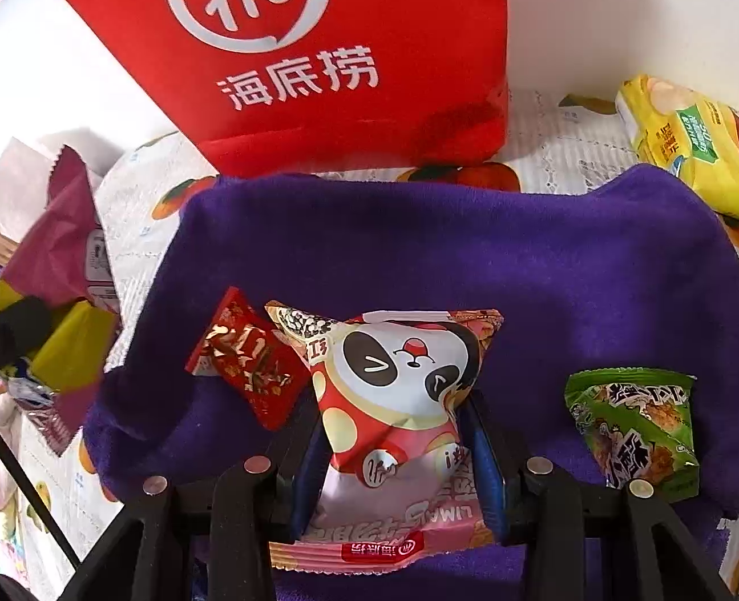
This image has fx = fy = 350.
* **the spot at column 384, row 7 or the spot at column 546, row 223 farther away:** the spot at column 546, row 223
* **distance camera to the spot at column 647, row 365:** 13.0 cm
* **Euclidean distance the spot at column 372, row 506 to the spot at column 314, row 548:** 2.0 cm
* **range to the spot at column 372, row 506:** 7.1 cm
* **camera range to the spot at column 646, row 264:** 13.7 cm
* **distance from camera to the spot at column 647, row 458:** 8.3 cm
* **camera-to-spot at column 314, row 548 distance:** 7.1 cm
